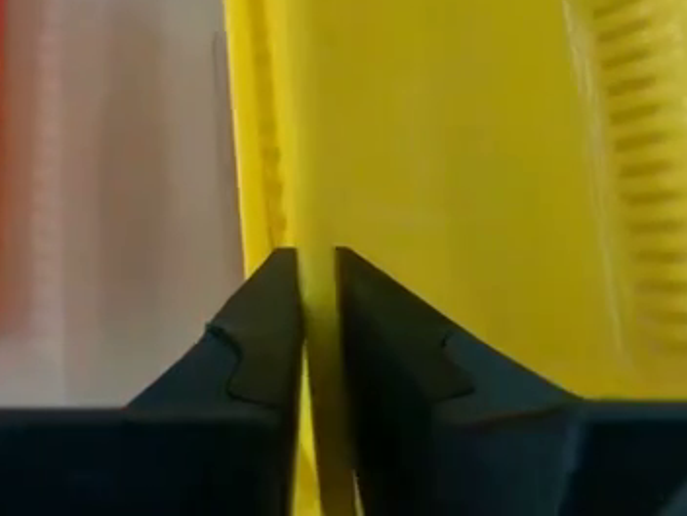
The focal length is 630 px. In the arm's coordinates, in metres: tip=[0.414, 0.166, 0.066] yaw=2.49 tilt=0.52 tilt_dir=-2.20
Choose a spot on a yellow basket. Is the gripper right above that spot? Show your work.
Yellow basket: pixel (598, 55)
Going straight down, the gripper lands at: (300, 280)
Gap right in the picture ≈ 0.093 m
Gap up in the picture ≈ 0.068 m
Picture right, in the arm's axes = (cos(yaw), sin(yaw)) = (cos(2.49), sin(2.49)) = (-0.795, 0.606)
Picture up, in the arm's axes = (-sin(yaw), cos(yaw)) = (-0.606, -0.795)
Move = gap right × picture right + gap up × picture up = 0.093 × (-0.795, 0.606) + 0.068 × (-0.606, -0.795) = (-0.115, 0.002) m
Target = tip + move = (0.414, 0.166) + (-0.115, 0.002) = (0.299, 0.168) m
Distance to move = √((-0.115)² + 0.002²) = 0.115 m
Lined up (within 0.02 m)? 0.115 ≥ 0.02, so no
